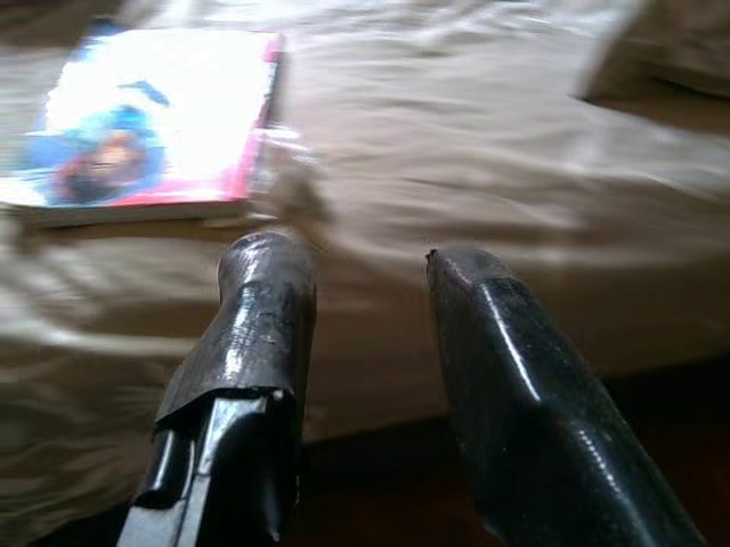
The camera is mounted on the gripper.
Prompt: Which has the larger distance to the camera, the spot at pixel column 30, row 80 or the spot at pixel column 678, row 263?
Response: The spot at pixel column 30, row 80.

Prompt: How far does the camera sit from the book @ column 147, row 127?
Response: 31.1 centimetres.

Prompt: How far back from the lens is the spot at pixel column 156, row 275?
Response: 26.1 centimetres.

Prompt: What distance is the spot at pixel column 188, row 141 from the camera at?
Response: 30.2 centimetres.

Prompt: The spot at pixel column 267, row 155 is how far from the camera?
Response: 29.7 centimetres.

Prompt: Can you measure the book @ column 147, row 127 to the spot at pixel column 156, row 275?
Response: 11.6 centimetres.

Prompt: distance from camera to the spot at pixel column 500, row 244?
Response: 28.8 centimetres.

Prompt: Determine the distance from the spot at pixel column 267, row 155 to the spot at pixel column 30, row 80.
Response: 22.3 centimetres.

